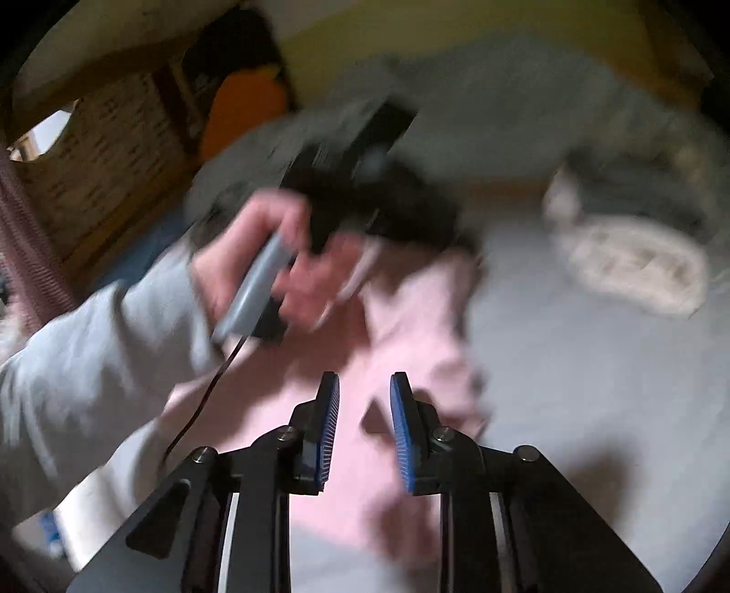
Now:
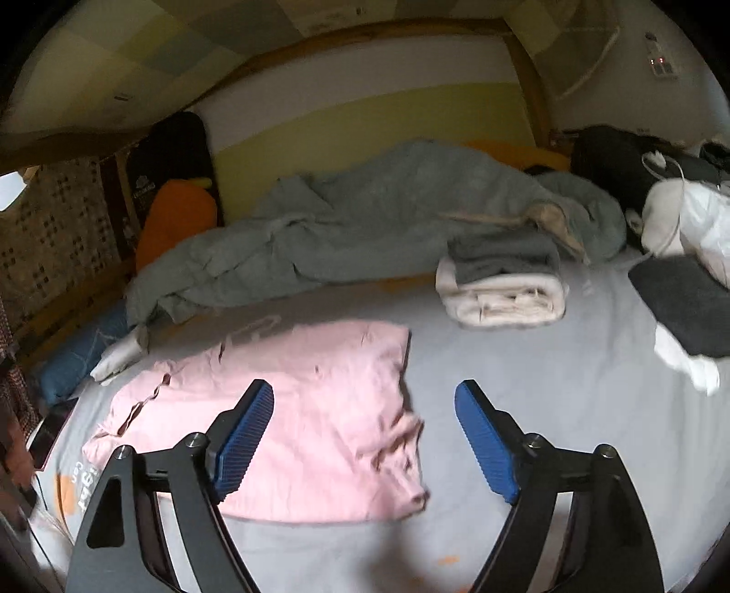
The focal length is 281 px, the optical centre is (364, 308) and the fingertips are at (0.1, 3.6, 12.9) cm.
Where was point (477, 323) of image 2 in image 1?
[593, 283]
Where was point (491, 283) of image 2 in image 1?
[624, 226]
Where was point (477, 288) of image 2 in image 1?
[606, 227]
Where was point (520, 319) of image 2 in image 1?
[649, 294]
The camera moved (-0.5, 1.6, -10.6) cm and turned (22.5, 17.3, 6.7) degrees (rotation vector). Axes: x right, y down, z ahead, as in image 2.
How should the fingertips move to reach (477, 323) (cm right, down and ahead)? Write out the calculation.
In image 1: (593, 283)
Lens distortion: too large to triangulate
Estimated depth ~ 33.3 cm
Right of the camera ~ 14.3 cm
Down from the camera ~ 1.8 cm
From the fingertips = (right, down, depth) - fingertips = (14.3, 1.8, 33.3) - (0.1, 3.6, 12.9) = (14.2, -1.8, 20.4) cm
Between the fingers? no
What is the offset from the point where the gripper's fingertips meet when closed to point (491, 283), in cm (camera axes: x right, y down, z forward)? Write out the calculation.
In image 1: (624, 226)
Lens distortion: too large to triangulate
Estimated depth ~ 33.3 cm
Right of the camera ~ 16.2 cm
Down from the camera ~ -3.3 cm
From the fingertips = (right, down, depth) - fingertips = (16.2, -3.3, 33.3) - (0.1, 3.6, 12.9) = (16.1, -6.9, 20.4) cm
Between the fingers? no
